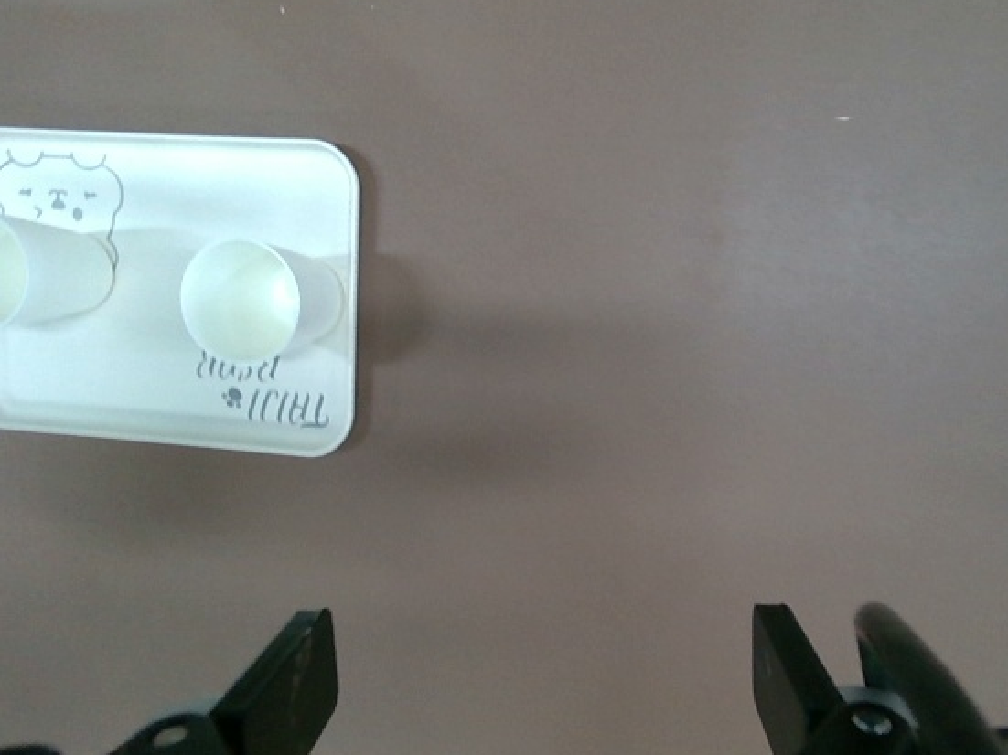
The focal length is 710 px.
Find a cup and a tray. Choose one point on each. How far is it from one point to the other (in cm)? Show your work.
Cup: at (258, 300), depth ≈ 47.5 cm
Tray: at (119, 370), depth ≈ 52.5 cm
Offset across the image ≈ 13.7 cm
Depth offset = 52.5 − 47.5 = 5.0 cm
Total distance = √(offset across the image² + depth offset²) = √(13.7² + 5.0²) = 14.6 cm
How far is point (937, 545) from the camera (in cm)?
46.7
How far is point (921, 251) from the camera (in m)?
0.449
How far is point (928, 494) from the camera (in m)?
0.464
